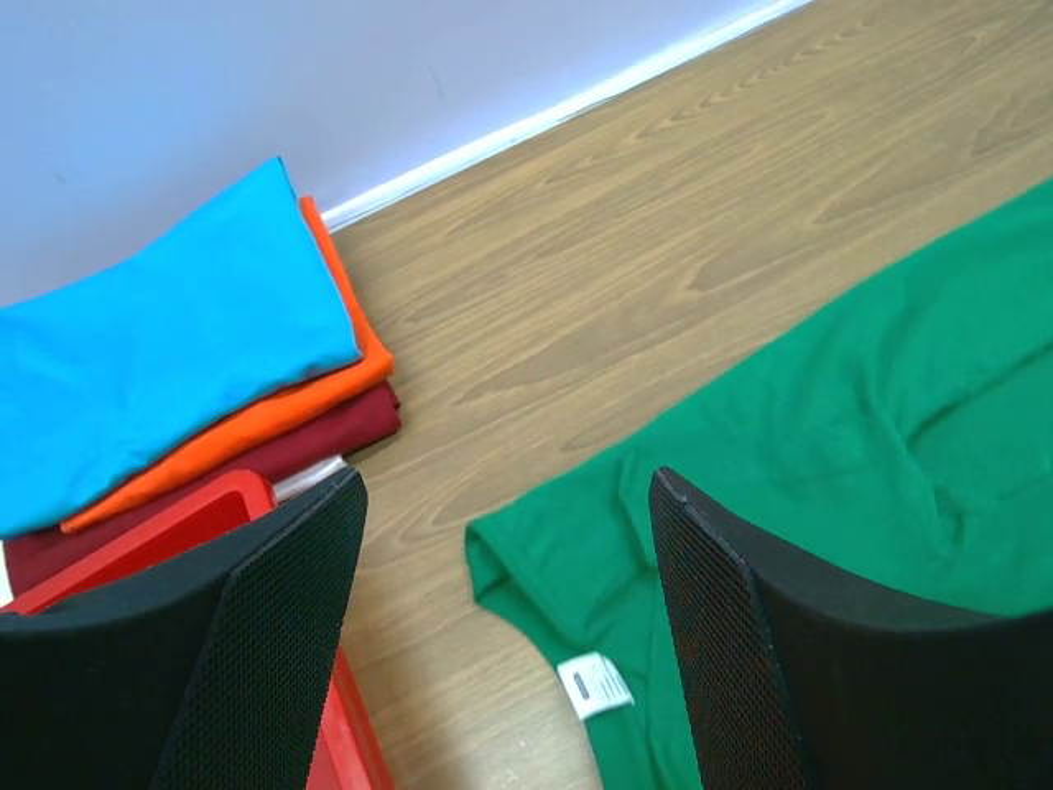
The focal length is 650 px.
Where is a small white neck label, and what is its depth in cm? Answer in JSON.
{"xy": [594, 683], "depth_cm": 34.6}
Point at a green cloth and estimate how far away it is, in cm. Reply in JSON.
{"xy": [882, 436], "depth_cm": 37.9}
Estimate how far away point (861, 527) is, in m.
0.355
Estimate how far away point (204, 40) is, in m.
0.465
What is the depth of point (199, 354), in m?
0.427
